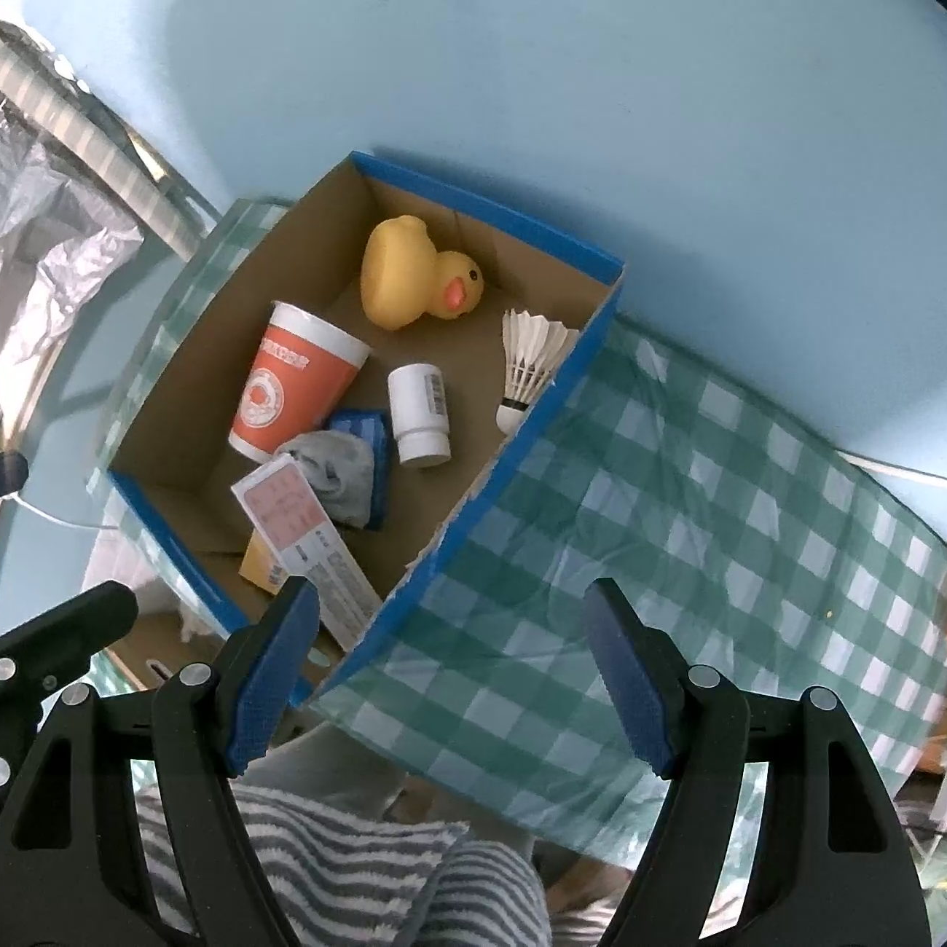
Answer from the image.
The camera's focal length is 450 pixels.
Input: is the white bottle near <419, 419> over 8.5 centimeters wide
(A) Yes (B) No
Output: B
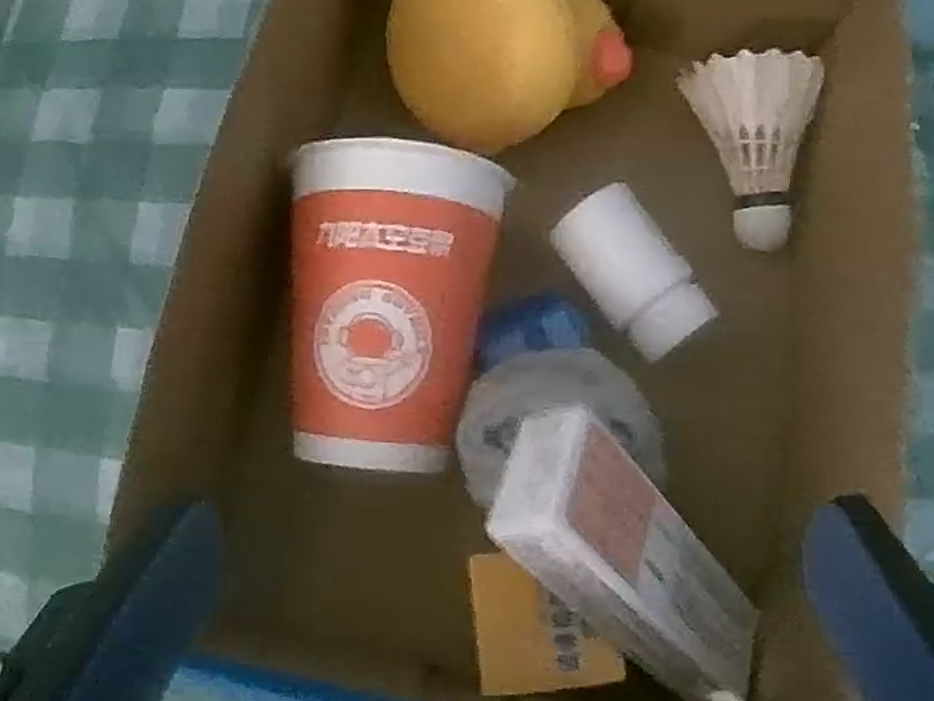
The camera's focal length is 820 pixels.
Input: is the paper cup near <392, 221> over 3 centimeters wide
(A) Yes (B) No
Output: A
